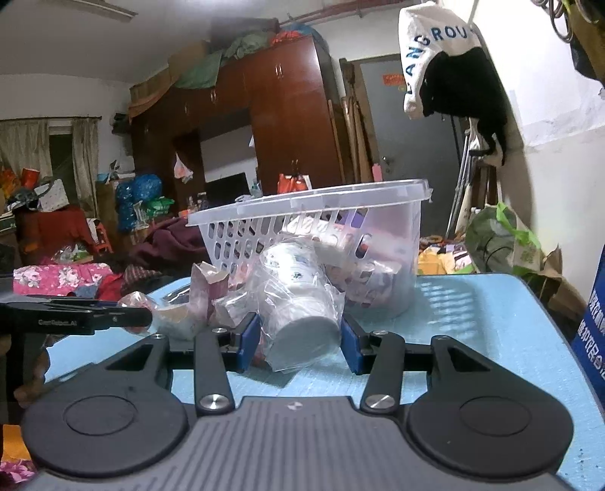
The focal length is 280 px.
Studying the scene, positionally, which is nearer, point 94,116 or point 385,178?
point 385,178

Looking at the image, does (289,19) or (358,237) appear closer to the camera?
(358,237)

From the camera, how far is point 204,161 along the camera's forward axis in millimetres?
3343

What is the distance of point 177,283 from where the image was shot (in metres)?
0.508

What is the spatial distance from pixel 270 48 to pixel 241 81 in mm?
454

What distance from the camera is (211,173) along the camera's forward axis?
3.355 metres

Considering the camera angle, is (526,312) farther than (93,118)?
No

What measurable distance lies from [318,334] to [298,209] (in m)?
0.152

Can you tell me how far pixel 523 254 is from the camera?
2.037ft

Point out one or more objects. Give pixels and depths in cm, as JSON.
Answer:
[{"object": "table", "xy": [492, 321], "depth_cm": 21.5}, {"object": "plastic-wrapped white cup", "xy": [299, 302], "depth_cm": 12.9}, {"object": "basket", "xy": [310, 204], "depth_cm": 24.6}]

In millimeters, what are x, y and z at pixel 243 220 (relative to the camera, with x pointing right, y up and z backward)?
(-61, 34, -296)

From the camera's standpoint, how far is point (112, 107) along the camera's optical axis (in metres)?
3.061

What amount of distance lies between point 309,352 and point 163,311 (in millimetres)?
212

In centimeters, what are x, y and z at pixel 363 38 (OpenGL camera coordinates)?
(67.9, 229.1, -232.2)

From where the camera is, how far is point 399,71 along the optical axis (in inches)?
84.76

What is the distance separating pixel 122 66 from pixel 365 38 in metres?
3.211

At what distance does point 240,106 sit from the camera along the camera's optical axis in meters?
2.478

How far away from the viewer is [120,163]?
3.230 metres
